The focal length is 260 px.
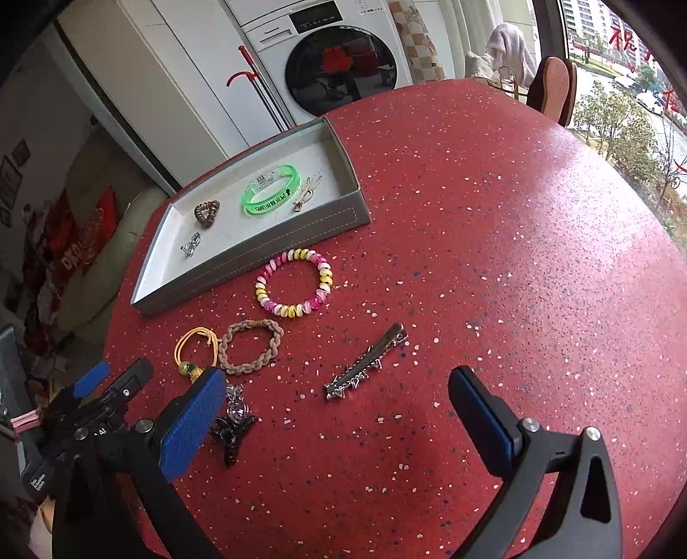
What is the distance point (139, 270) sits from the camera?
15.03 inches

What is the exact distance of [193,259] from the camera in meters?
0.30

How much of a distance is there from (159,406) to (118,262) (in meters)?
0.92

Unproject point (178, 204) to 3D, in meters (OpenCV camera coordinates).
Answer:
(-0.267, -0.151, 0.373)

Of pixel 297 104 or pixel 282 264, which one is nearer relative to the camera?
pixel 282 264

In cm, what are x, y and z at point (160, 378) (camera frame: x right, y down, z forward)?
(-18.5, 9.0, 22.3)

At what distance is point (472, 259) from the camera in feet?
0.56

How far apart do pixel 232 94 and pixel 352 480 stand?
1.38 m

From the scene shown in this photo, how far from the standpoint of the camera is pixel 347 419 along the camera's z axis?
0.489ft

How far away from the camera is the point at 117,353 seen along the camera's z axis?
0.942 feet

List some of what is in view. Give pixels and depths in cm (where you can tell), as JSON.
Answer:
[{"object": "pink-and-yellow spiral bracelet", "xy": [294, 284]}, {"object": "silver barrette", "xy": [361, 369], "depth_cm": 15.6}, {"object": "bead", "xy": [193, 348], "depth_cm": 22.5}, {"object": "braided tan band", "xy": [251, 346]}]

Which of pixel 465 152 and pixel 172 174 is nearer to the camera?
pixel 465 152

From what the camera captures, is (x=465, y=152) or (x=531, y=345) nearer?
(x=531, y=345)

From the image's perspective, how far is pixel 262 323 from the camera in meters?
0.20

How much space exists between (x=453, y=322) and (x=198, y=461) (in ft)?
0.73

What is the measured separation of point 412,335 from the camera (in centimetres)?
16.2

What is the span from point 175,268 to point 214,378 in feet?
0.92

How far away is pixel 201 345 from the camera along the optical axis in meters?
0.22
